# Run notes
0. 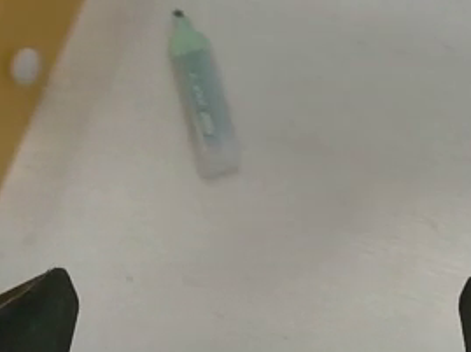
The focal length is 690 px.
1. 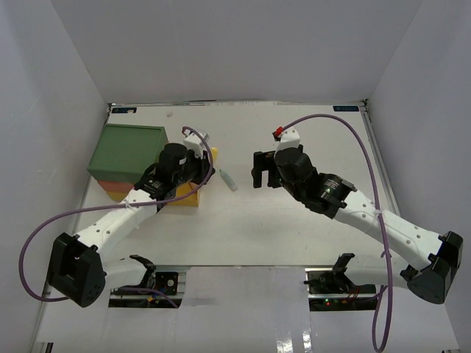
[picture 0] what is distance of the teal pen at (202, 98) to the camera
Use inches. 15.4 inches
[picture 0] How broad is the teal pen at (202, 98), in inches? 1.1 inches
